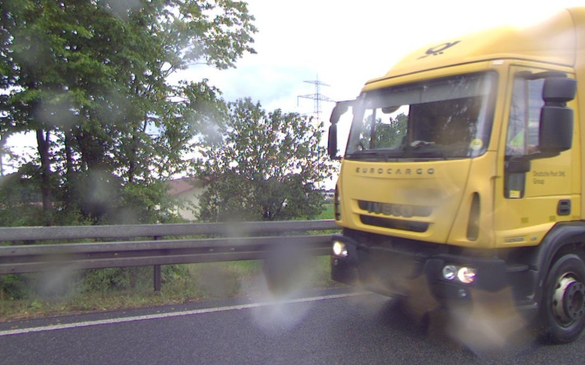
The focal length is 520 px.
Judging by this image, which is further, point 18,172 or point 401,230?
point 18,172

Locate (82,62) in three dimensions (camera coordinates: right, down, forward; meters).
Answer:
(-3.10, -1.70, 7.41)

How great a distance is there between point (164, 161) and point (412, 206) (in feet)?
21.8

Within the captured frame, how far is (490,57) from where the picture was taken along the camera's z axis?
644 cm

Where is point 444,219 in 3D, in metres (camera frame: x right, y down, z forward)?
(1.67, 0.39, 6.08)

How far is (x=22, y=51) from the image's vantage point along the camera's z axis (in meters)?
7.31

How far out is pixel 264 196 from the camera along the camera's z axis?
110 ft

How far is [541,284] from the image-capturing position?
5.34m

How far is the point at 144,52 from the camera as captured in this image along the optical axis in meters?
9.09

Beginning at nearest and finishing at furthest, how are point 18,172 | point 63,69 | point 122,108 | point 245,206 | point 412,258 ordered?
point 412,258 < point 63,69 < point 18,172 < point 122,108 < point 245,206

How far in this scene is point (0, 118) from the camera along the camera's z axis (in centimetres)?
811

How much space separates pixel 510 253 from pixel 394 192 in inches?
67.5

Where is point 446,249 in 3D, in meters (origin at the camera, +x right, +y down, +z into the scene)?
(1.65, 0.70, 5.92)

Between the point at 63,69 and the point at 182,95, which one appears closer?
the point at 63,69

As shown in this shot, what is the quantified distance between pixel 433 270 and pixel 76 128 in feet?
20.8

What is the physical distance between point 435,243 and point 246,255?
2621 millimetres

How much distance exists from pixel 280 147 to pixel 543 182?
25633 mm

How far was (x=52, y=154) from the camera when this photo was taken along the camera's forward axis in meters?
11.4

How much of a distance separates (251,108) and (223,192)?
5121 millimetres

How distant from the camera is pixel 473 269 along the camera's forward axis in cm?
583

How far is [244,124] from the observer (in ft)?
97.1

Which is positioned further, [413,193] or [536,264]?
[413,193]

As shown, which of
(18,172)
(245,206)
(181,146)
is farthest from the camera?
(245,206)
